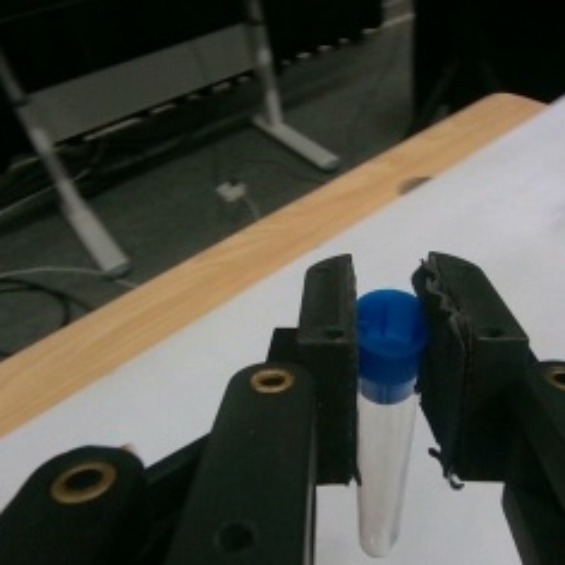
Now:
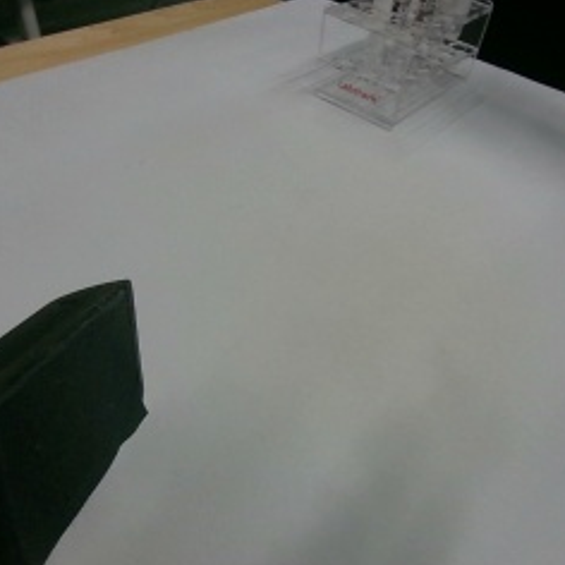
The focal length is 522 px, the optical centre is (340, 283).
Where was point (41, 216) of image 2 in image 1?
hidden
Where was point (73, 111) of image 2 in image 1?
[386, 268]
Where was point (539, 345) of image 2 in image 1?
out of view
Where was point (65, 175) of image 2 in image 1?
hidden
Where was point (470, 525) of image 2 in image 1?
out of view
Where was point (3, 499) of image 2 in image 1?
on the gripper
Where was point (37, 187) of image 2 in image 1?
hidden
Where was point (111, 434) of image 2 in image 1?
on the gripper
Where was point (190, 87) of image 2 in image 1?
[478, 231]
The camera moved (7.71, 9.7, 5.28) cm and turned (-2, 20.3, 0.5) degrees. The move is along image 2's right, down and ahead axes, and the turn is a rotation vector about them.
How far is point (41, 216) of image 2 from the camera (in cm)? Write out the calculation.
Same point in image 1: hidden, so can't triangulate
Estimated depth ≈ 29.4 cm
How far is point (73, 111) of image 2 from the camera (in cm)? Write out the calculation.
Same point in image 1: (386, 268)
Lens distortion: small
Without the rotation = (386, 268) rotated by (2, -20.3, -0.5) degrees = (197, 249)
Parallax in y = 249 − 111 = 138 px
Pixels from centre = 249 − 283 = -34 px
Depth = (focal length × move down − pixels from centre × move ahead) / parallax = (522 × 9.7 − (-34) × 5.28) / 138 = (5063.4 − (-179.52)) / 138 = 5242.92 / 138 = 38.0 cm
